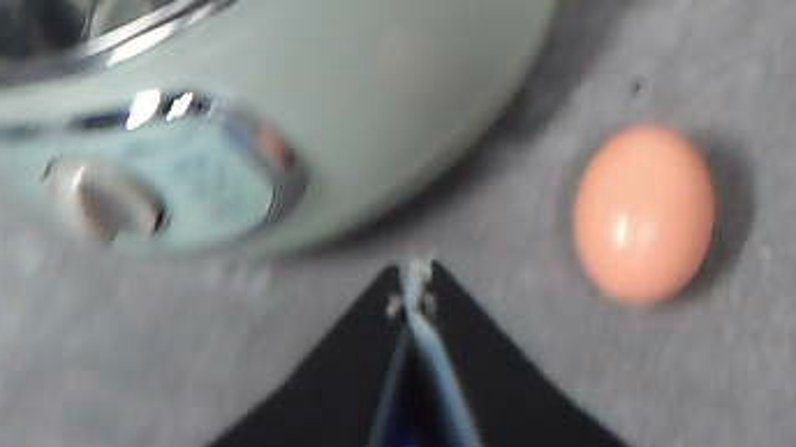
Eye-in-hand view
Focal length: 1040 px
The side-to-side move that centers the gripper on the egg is 3 inches right.
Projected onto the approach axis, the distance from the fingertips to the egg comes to 7 inches.
